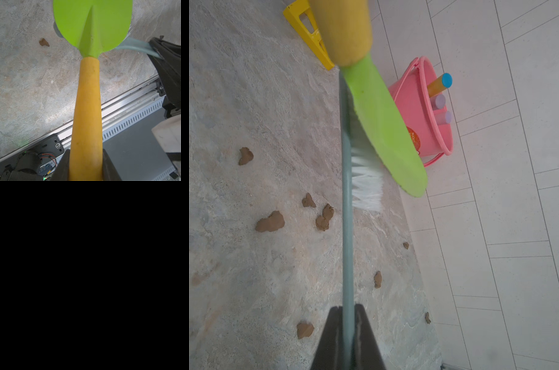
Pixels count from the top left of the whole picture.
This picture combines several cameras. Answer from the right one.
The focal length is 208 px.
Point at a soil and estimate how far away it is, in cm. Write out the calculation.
Location: (269, 221)
Opposite edges: (256, 230), (283, 216)
Apparent size = sqrt((283 - 256)^2 + (230 - 216)^2) = 30 px
Actual size: about 4.0 cm
Distance from the camera = focal length * actual size / apparent size = 208 * 4.0 / 30 = 27.7 cm
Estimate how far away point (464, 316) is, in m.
0.673
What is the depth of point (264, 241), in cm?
27.4
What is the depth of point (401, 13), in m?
0.581
